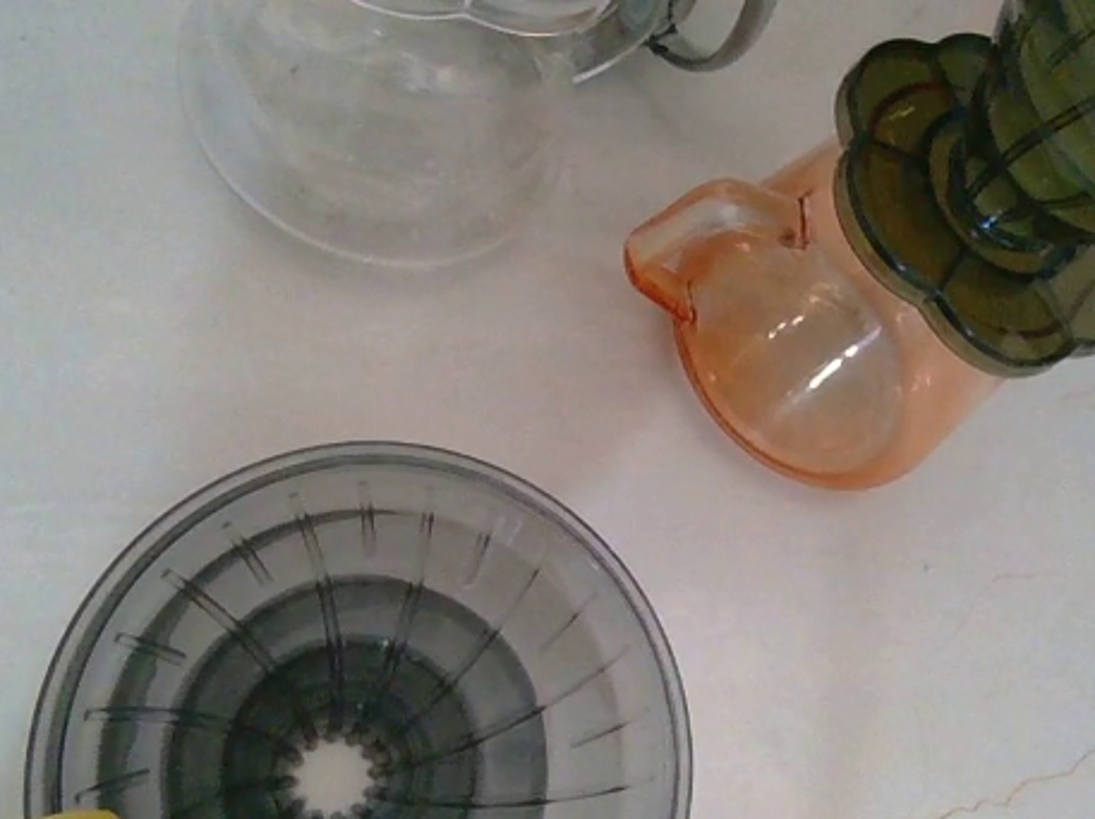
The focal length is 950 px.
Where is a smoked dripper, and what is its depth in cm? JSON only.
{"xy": [355, 753], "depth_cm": 22.8}
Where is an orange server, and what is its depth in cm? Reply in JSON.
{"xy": [811, 381], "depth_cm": 27.7}
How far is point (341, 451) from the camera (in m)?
0.165
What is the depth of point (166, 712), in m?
0.164
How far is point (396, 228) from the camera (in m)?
0.272
